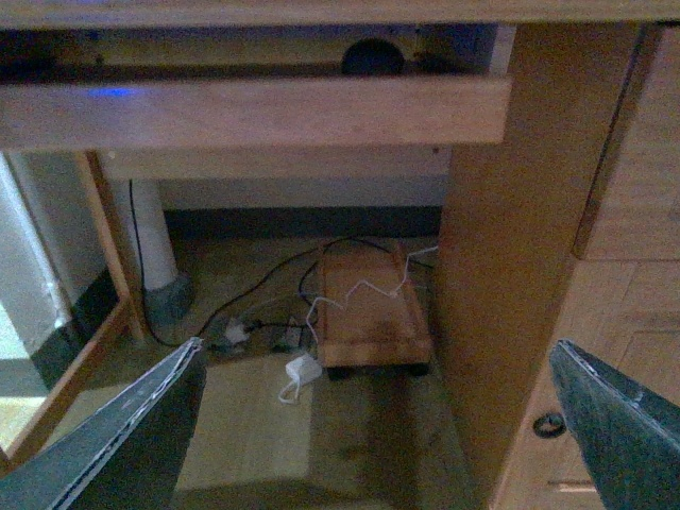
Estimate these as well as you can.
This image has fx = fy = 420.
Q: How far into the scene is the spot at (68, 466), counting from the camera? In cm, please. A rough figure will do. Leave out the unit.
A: 6
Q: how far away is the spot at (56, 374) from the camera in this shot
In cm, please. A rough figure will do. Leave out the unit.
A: 100
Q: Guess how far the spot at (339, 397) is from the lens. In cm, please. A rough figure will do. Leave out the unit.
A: 103
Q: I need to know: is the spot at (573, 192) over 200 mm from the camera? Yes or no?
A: Yes
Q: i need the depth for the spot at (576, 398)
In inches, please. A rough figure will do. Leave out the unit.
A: 4
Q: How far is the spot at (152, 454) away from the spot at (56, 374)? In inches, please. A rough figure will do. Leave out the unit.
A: 45
